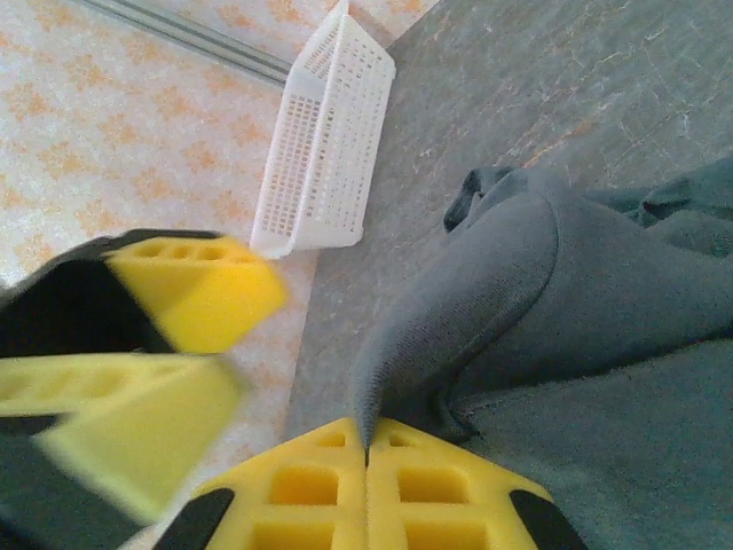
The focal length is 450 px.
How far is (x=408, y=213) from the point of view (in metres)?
0.522

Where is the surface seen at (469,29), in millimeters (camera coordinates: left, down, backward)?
(-108, -267, -491)

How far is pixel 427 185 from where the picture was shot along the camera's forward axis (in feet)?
1.629

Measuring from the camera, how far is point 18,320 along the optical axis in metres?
0.143

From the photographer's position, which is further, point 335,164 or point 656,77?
point 335,164

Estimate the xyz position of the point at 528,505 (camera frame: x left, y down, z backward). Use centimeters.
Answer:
(-2.1, 3.2, -6.0)

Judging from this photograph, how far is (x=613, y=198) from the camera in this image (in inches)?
10.25

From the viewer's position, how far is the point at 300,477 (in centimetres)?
7.2

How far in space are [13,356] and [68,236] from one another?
0.637 meters

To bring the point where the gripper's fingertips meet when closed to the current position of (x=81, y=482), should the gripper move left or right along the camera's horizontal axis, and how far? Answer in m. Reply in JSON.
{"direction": "left", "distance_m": 0.065}

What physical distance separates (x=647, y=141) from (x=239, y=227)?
25.43 inches

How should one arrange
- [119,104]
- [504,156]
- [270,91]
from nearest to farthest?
[504,156]
[119,104]
[270,91]

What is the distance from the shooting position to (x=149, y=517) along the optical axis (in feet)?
0.341

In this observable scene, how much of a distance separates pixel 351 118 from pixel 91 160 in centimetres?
41.7

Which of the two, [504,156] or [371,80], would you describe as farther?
[371,80]

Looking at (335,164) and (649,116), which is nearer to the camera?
(649,116)

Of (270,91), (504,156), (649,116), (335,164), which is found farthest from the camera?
(270,91)

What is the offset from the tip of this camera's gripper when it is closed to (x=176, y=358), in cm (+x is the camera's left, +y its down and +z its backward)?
(4.9, -1.4, -1.7)

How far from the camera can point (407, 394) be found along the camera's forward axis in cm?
9.5

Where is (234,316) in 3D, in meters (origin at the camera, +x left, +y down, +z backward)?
(0.051, 0.017, -0.167)

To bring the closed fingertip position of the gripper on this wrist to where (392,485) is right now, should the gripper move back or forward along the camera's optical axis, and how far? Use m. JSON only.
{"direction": "back", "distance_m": 0.028}

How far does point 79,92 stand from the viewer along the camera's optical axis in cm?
67.5

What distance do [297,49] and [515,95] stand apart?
484mm

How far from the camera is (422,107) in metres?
0.547

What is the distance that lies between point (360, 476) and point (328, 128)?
0.533 m

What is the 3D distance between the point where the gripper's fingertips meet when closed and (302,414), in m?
0.617
